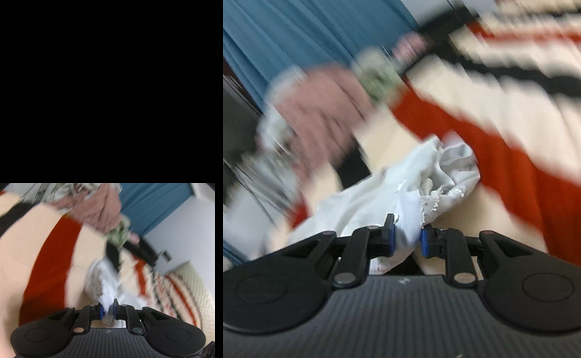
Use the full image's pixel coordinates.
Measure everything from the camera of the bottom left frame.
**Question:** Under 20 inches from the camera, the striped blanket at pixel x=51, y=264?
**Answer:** Yes

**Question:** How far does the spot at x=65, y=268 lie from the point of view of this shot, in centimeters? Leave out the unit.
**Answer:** 22.2

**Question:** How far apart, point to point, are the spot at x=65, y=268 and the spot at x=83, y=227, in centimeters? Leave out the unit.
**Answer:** 24.1

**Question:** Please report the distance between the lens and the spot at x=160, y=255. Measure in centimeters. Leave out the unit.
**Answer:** 138.3

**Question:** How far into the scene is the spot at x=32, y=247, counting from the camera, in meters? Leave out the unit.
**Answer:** 0.176

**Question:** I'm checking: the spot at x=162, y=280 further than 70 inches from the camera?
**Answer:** No

